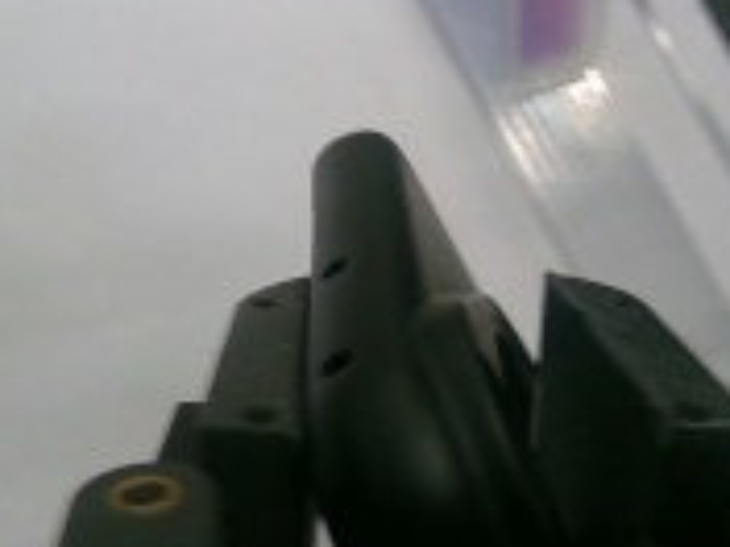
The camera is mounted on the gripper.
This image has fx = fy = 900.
nearer the camera? the case at (665,188) or the surface at (279,68)
=> the surface at (279,68)
Please tell me whether the surface at (97,18) or the surface at (483,466) is farther from the camera.
=> the surface at (97,18)
Work out which of the surface at (55,366) and the surface at (138,35) is closer to the camera.
=> the surface at (55,366)
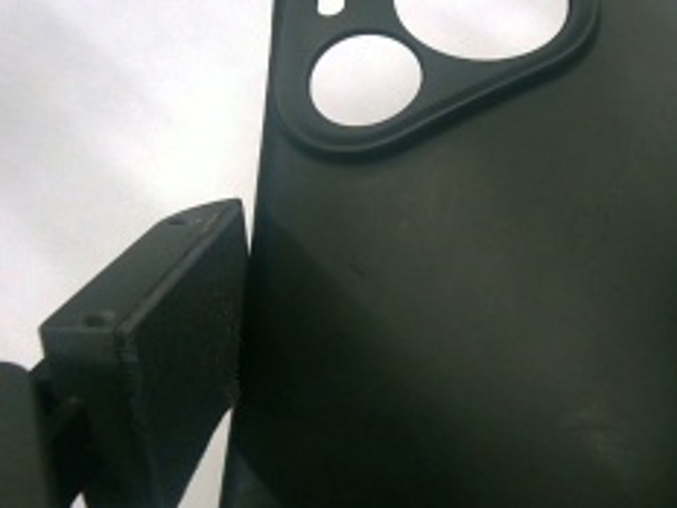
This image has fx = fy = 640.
nearer the camera? the black phone case at (488,293) or the surface at (164,191)
=> the black phone case at (488,293)
Please tell me whether the surface at (561,331) or the surface at (348,147) is farther from the camera.
=> the surface at (348,147)
Work out which of the surface at (453,65) and the surface at (328,86) is closer to the camera.
=> the surface at (453,65)
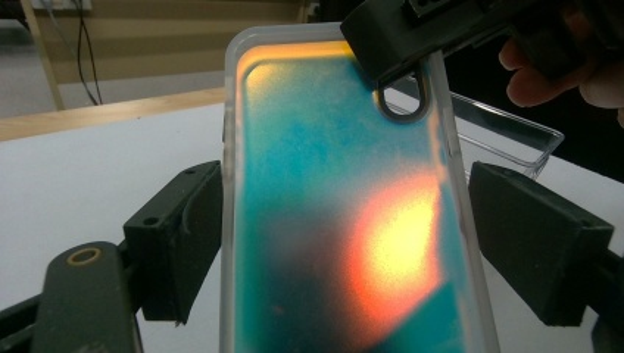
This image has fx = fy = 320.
nearer the camera? the surface at (536,168) or the surface at (215,237)
=> the surface at (215,237)
Please tell me whether the surface at (24,53) or the surface at (459,247) is farther from the camera.
=> the surface at (24,53)
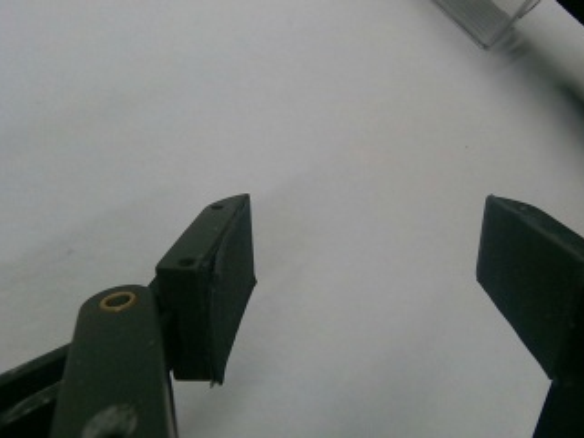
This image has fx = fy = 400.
nearer the camera? the surface at (325,338) or the surface at (411,157)
=> the surface at (325,338)
Please tell me whether the surface at (311,241) or the surface at (541,316) is farther from the camera.
=> the surface at (311,241)
